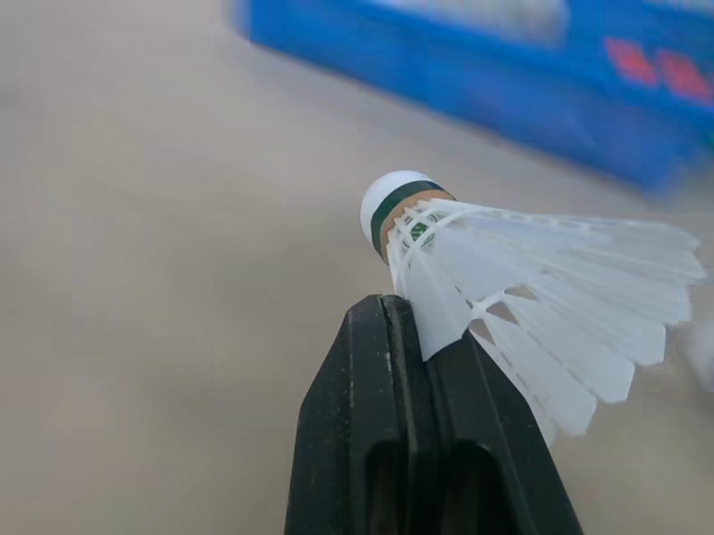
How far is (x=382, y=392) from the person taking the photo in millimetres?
61

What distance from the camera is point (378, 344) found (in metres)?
0.07

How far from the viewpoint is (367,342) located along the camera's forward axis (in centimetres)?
6.9

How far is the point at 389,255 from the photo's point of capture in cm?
10.8

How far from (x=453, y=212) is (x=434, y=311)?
0.04 m

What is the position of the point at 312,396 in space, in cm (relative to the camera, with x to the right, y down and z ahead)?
(-0.7, 1.9, 6.4)

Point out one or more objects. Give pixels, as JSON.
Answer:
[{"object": "white shuttlecock", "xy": [537, 279]}]

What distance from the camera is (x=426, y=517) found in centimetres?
6.2

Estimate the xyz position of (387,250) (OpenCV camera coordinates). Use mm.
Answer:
(7, -4, 109)

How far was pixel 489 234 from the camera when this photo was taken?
0.10m

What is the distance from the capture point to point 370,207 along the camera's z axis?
0.404 ft

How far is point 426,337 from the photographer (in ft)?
0.23

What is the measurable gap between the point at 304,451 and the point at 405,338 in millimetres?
24
